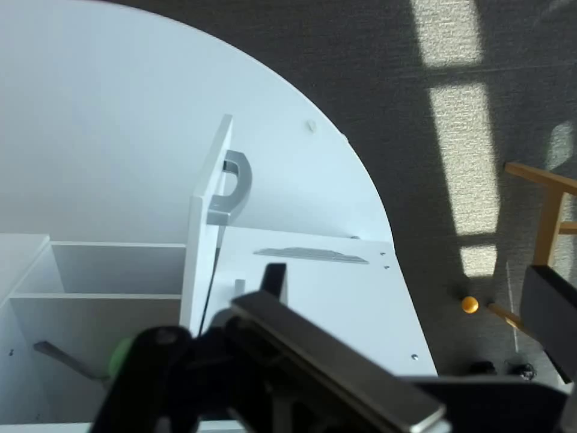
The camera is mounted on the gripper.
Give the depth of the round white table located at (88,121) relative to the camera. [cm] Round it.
65cm.
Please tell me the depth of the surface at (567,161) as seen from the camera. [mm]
Estimated at 1532mm.
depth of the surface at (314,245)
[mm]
I'd estimate 693mm.
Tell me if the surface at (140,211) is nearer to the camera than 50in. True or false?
true
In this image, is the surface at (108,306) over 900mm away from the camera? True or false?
false
